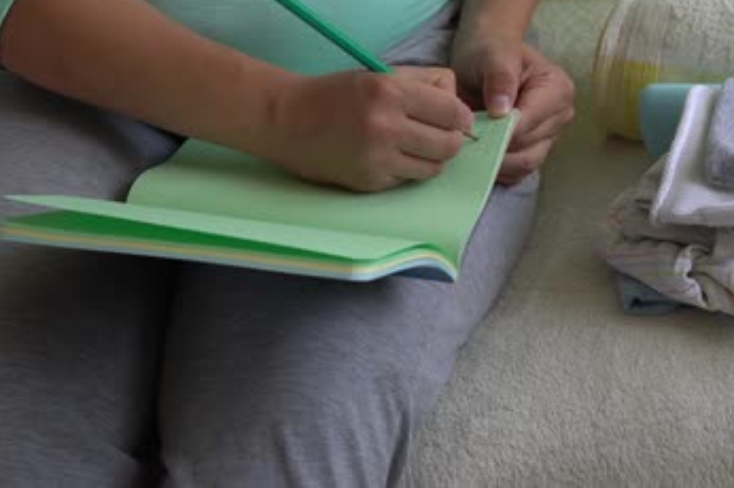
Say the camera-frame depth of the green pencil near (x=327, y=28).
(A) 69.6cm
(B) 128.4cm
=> (B)
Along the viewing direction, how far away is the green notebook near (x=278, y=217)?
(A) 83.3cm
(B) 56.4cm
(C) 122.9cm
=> (C)
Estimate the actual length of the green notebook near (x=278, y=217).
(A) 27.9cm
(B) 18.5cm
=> (A)
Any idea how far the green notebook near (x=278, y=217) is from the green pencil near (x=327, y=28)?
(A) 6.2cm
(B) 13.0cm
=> (B)
